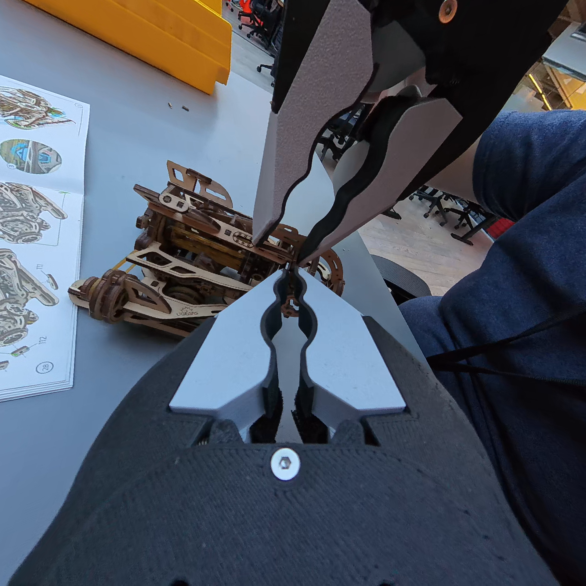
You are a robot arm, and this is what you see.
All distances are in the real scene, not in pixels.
straight-line distance point [502, 478] to point [481, 239]: 513.1 cm
viewer distance to point [365, 167]: 12.7 cm
Euclidean the wooden model at [203, 263]–point [504, 509]: 15.3 cm
distance camera to point [502, 478]: 24.6 cm
extra depth of point [481, 239] over the wooden model at [203, 263]: 408.4 cm
depth of point [134, 398]: 6.7 cm
point [504, 509] compared to point [148, 319], nearer: point [504, 509]
